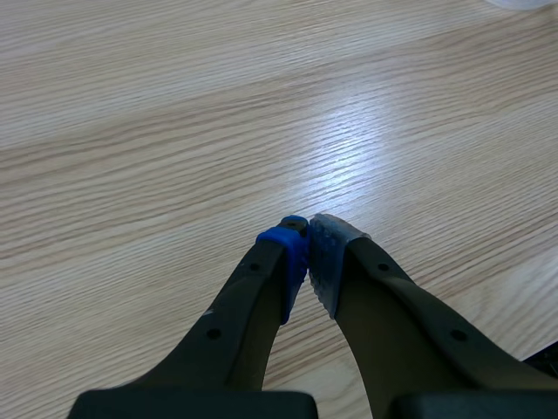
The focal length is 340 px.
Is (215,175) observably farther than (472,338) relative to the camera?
Yes

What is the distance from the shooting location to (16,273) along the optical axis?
6.08 inches

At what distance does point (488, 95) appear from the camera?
223 millimetres

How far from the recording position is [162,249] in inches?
6.46

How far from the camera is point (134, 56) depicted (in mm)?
219

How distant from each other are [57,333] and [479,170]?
0.229m

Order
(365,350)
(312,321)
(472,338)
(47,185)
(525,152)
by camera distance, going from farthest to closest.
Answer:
(525,152), (47,185), (312,321), (365,350), (472,338)

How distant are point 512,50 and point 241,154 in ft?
0.702

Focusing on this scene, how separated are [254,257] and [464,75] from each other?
21.7 cm

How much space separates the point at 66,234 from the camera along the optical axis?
16.4cm

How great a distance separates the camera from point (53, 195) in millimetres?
173

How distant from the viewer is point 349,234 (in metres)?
0.099

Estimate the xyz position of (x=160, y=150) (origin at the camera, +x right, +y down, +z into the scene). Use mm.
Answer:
(-67, -36, 189)

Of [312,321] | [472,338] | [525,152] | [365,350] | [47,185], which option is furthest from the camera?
[525,152]

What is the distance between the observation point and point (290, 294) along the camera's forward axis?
0.106 meters

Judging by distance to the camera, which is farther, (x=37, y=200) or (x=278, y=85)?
(x=278, y=85)

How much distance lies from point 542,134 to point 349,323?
0.201 metres

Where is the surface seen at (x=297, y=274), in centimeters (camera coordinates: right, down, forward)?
(0.5, 1.9, 10.9)

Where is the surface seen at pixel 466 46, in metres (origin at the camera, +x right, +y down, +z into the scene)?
(0.133, -0.121, 0.243)

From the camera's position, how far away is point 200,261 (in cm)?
16.3

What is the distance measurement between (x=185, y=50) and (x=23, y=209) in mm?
136

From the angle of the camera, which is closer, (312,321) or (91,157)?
(312,321)

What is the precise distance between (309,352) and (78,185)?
5.60 inches
